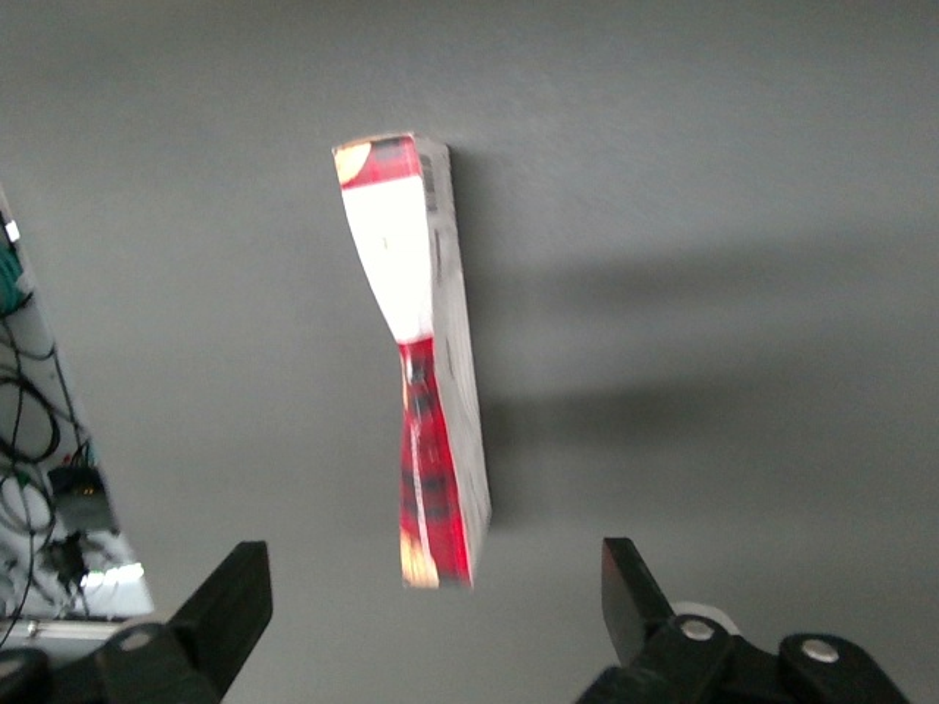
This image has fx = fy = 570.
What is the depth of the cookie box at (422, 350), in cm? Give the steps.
Actual size ~ 23.8 cm
Edges: (387, 135), (462, 585)
Size in the image = sqrt((462 - 387)**2 + (585 - 135)**2) = 456 px
Depth = focal length * actual size / size in the image = 570 * 23.8 / 456 = 29.8 cm
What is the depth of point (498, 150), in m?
0.329
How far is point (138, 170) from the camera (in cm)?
38.4
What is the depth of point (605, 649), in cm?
40.9
